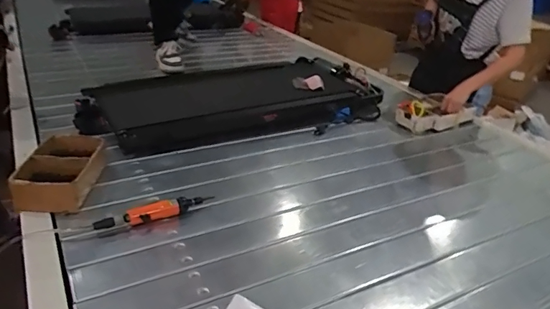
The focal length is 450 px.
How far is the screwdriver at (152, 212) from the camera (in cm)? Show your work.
Opposite edges: (92, 226), (214, 196)
True span parallel to the image plane ≈ 29.9 cm
Apparent span = √((214 - 92)² + (226 - 196)²) = 126 px
Distance from the camera = focal length × true span / apparent span = 450 × 29.9 / 126 = 106.8 cm
